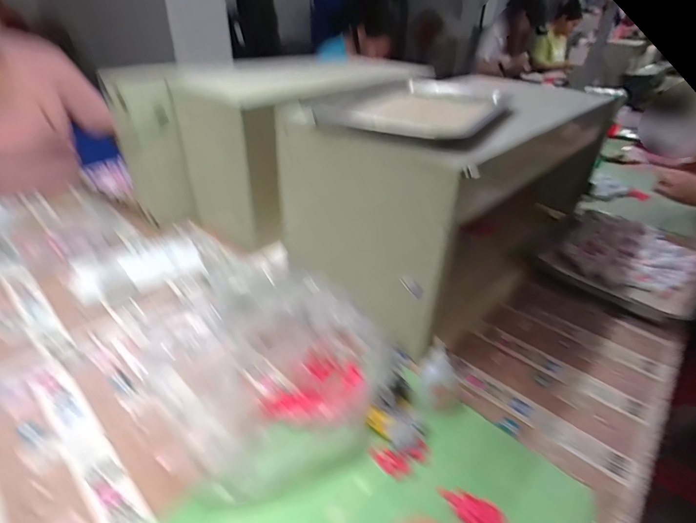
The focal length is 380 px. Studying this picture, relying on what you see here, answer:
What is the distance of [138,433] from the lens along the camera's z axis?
1.393ft

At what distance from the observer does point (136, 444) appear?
41.6 centimetres

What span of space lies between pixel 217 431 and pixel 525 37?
2.397 meters

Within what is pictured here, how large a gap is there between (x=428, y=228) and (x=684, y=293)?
0.463 m

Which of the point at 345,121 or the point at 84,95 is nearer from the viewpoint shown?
the point at 345,121

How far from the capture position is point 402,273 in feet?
1.576

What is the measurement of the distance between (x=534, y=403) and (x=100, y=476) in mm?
483

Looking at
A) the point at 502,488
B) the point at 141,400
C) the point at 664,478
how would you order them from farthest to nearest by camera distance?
the point at 664,478 > the point at 141,400 > the point at 502,488

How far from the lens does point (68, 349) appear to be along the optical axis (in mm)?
522

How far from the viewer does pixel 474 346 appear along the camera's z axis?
53.2cm

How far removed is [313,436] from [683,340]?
508 mm

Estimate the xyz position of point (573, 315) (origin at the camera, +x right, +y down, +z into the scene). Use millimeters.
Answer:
(334, 79, 568)

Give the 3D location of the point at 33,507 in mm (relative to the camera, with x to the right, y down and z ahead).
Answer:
(-294, 230, 359)

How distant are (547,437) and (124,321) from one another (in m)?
0.587

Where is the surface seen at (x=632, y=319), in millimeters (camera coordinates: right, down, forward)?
(413, 84, 557)

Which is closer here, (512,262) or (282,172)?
(282,172)

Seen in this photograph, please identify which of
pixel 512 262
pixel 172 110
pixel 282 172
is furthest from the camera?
pixel 172 110

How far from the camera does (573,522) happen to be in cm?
35.7

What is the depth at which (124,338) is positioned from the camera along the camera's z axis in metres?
0.545

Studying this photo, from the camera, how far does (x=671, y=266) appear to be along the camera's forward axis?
0.605 metres

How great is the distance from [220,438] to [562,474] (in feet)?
1.168

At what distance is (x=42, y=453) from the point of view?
1.325ft

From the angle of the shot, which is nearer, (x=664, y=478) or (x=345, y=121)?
(x=345, y=121)
